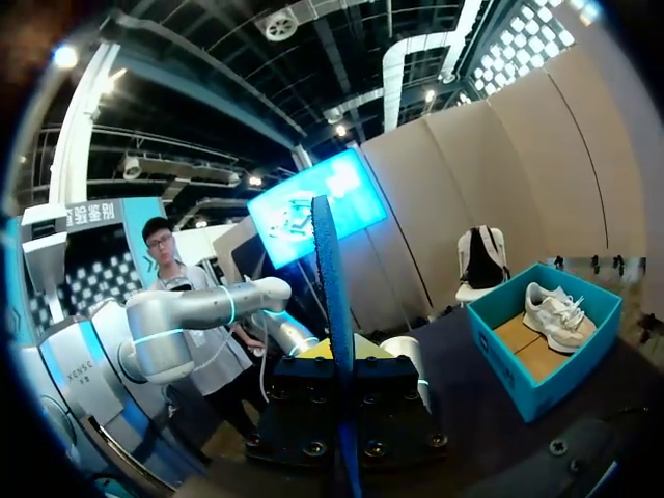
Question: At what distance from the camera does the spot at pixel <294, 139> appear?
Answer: 543.9 centimetres.

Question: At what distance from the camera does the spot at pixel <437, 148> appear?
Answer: 165.0 centimetres.

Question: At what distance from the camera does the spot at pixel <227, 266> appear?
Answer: 260.3 centimetres.

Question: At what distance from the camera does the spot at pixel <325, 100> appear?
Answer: 451.6 centimetres.

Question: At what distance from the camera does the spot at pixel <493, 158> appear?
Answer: 154.8 centimetres.

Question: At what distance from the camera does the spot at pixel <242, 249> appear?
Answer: 245.9 centimetres.

